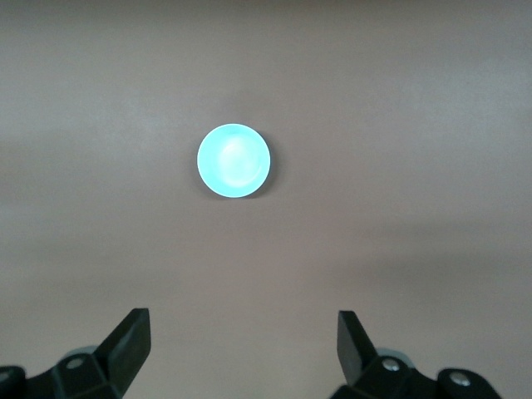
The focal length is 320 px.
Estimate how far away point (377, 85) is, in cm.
54.2
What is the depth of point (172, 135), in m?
0.57
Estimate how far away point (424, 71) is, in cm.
53.6
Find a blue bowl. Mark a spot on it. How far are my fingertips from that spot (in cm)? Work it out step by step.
Where the fingertips would meet: pixel (246, 317), depth ≈ 16.4 cm
Blue bowl: pixel (233, 160), depth ≈ 56.5 cm
Forward = object depth - fingertip depth = 56.5 - 16.4 = 40.1 cm
Right of the fingertips ≈ -5.0 cm
Down from the fingertips ≈ -13.1 cm
Distance = sqrt(forward^2 + right^2 + down^2) = sqrt(40.1^2 + (-5.0)^2 + (-13.1)^2) = 42.5 cm
